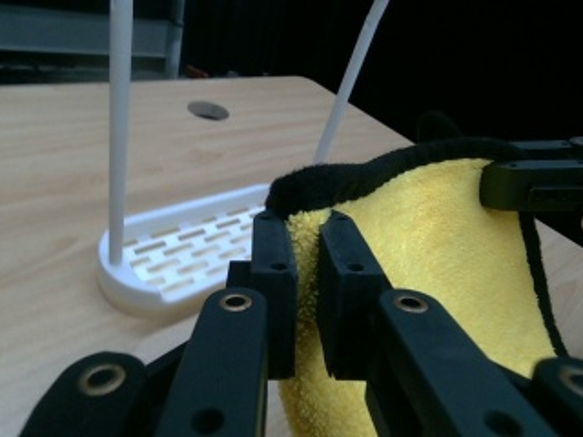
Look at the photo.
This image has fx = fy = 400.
I need to know which of point (410,204) and point (516,155) is farther from the camera.
[a] point (410,204)
[b] point (516,155)
=> [b]
I need to know which of point (319,121) and point (480,215) is farther from the camera.
[a] point (480,215)
[b] point (319,121)
=> [b]
I need to know which of point (11,348) and point (146,51) is farther from the camera.
[a] point (11,348)
[b] point (146,51)
=> [b]
What's the distance to point (283,86) from the camera position?
[a] 23.5 inches
[b] 14.6 inches
=> [a]
